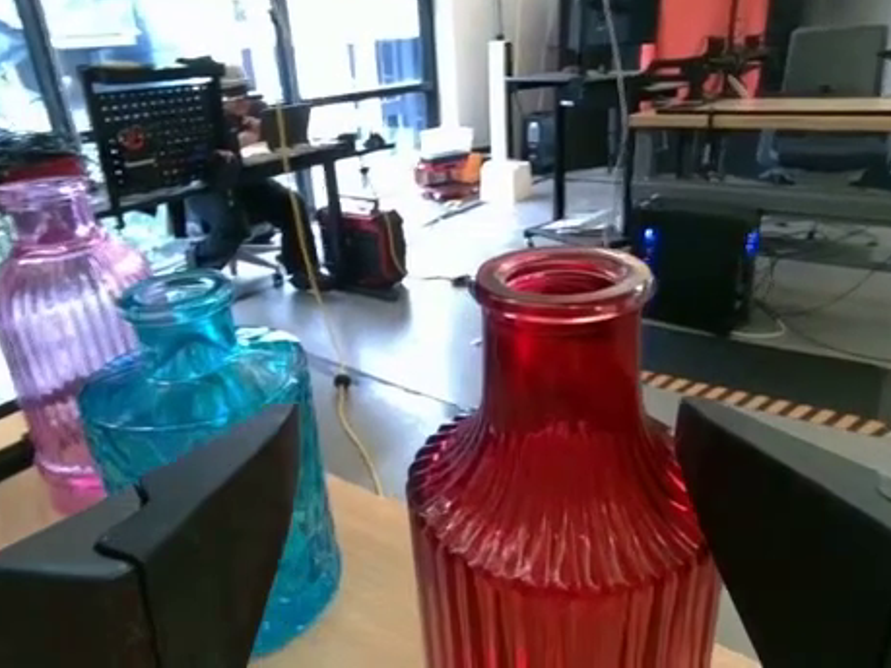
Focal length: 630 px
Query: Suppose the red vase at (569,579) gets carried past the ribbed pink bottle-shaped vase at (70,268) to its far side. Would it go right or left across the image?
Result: left
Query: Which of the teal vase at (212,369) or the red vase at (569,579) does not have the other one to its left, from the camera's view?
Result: the teal vase
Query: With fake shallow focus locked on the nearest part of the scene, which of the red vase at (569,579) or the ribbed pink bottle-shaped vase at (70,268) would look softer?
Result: the ribbed pink bottle-shaped vase
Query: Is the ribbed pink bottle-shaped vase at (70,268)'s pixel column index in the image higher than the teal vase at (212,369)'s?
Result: no
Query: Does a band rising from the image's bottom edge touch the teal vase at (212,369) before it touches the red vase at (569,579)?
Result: no
